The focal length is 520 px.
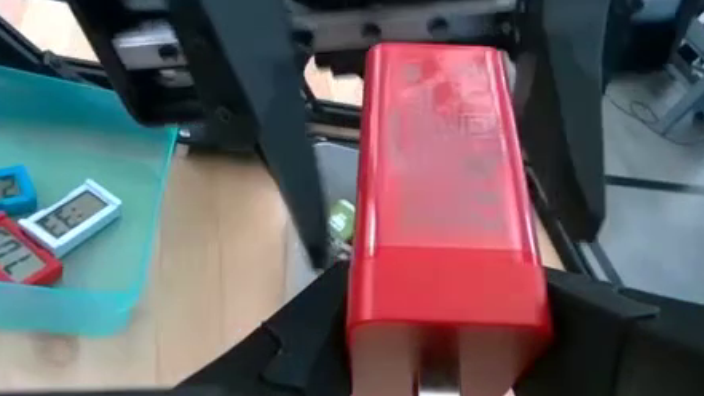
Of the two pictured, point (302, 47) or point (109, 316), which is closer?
point (302, 47)

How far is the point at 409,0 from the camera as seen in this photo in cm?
15.8

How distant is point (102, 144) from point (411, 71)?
44.1 centimetres

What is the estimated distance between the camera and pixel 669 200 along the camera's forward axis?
249.7 cm

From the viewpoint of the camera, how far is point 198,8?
5.25 inches

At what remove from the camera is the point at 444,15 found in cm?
15.6

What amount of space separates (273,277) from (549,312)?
384 mm

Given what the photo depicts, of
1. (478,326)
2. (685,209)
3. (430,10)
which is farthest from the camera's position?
(685,209)

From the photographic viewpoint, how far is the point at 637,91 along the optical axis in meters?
3.260

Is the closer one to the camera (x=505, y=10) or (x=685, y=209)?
(x=505, y=10)

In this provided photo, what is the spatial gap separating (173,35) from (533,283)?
0.425ft

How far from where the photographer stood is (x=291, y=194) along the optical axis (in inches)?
4.34

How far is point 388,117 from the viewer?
8.5 cm

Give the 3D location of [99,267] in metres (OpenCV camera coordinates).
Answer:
(-0.187, 0.051, 0.395)

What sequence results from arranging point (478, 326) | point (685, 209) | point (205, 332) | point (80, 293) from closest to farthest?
point (478, 326), point (80, 293), point (205, 332), point (685, 209)

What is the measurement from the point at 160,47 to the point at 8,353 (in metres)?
0.281

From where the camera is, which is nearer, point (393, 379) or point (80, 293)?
point (393, 379)

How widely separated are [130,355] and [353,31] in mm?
300

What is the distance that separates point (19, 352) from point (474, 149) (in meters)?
0.364

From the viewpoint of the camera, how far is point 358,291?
2.75 inches

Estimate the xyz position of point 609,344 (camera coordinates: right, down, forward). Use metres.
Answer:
(0.031, 0.018, 0.061)

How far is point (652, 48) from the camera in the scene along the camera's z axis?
0.554 ft

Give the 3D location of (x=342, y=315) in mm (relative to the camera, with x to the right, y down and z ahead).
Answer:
(-1, 18, 80)
